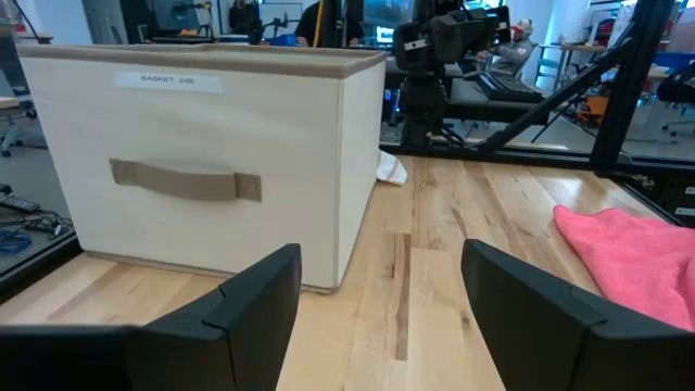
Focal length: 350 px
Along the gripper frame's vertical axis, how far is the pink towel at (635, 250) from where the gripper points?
down: 5.4 inches
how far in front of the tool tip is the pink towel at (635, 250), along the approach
about 10.3 inches
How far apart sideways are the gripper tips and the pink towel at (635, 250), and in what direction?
right: 12.5 inches
